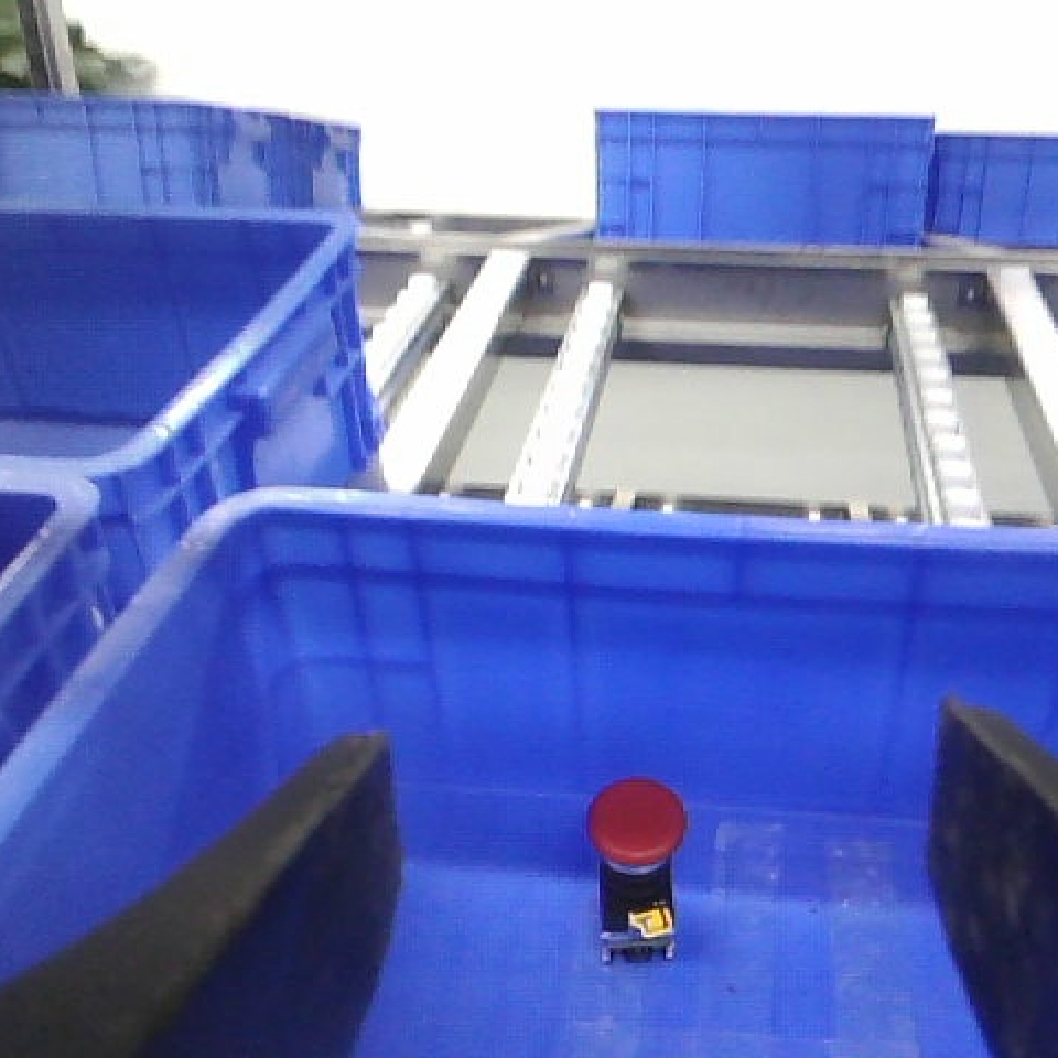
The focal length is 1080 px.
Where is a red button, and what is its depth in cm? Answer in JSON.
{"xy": [635, 814], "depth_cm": 41.3}
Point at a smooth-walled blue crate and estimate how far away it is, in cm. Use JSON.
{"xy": [543, 655], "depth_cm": 46.1}
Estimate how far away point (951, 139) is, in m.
1.476
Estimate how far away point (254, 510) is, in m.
0.433
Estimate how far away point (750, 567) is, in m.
0.424
